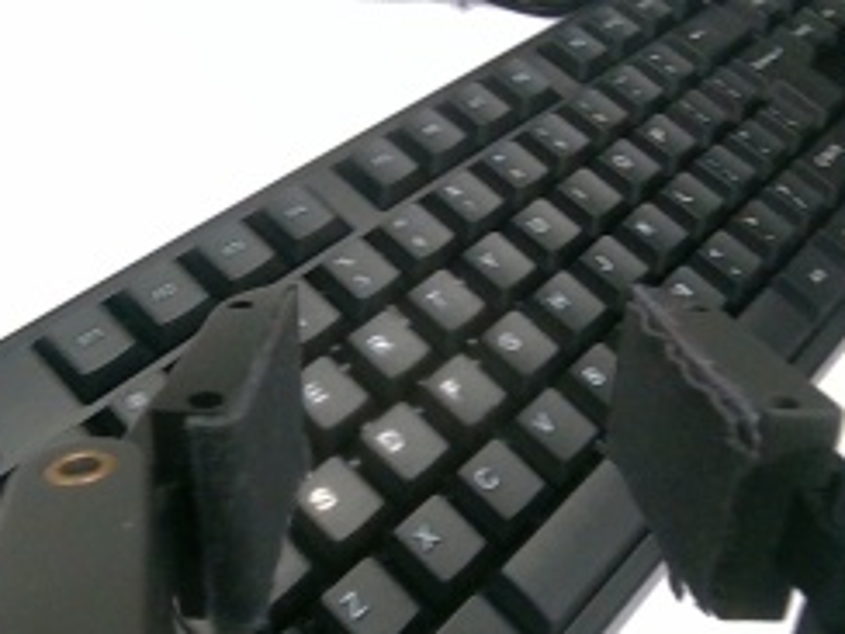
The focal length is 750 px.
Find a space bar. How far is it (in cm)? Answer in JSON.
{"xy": [552, 573], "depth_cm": 14.7}
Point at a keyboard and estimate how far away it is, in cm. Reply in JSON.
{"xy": [718, 150], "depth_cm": 21.5}
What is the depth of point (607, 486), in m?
0.159
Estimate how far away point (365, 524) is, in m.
0.145
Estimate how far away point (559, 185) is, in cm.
19.7
